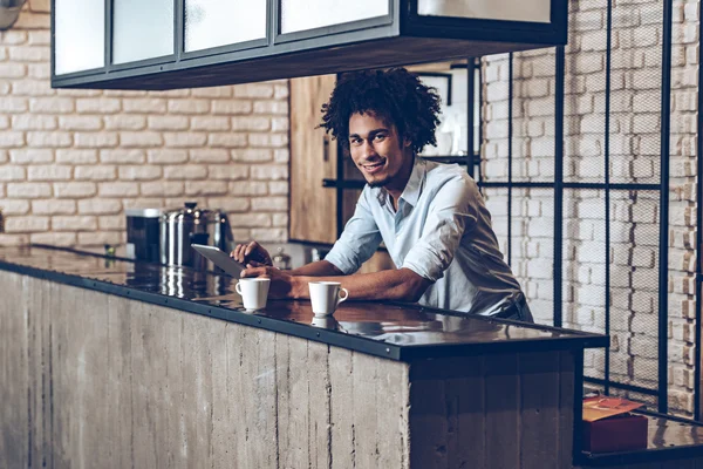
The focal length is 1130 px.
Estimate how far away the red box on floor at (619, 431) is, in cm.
257.4
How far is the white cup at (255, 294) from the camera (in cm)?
291.6
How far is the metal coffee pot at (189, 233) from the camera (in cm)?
485.2
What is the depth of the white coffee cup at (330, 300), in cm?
276.2
